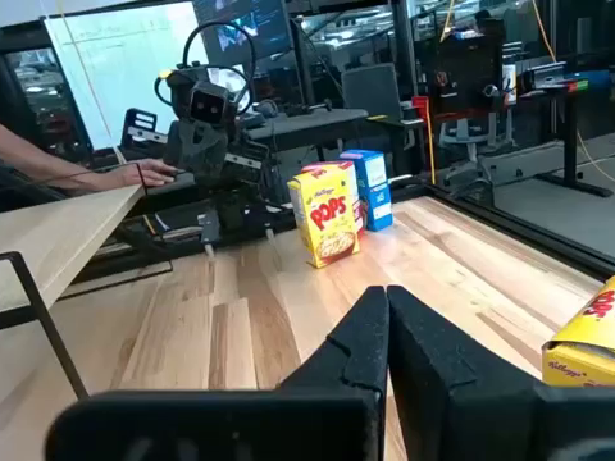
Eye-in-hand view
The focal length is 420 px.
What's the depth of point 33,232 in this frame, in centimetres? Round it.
47 centimetres

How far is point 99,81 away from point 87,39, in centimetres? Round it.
16 centimetres

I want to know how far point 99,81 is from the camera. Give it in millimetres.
1788 millimetres

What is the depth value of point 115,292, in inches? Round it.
26 inches

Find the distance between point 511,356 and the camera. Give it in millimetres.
340 millimetres

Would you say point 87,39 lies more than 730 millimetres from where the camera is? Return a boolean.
true

